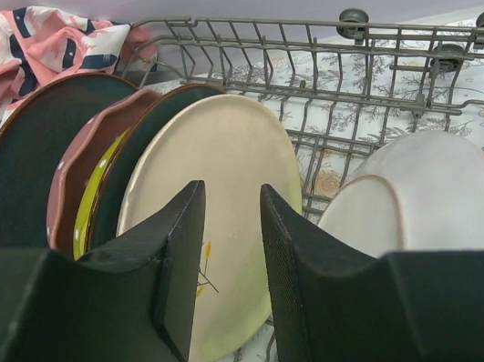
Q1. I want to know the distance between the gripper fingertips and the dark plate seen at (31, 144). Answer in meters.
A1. About 0.197 m from the dark plate seen at (31, 144).

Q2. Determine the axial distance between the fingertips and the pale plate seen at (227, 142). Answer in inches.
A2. 4.1 in ahead.

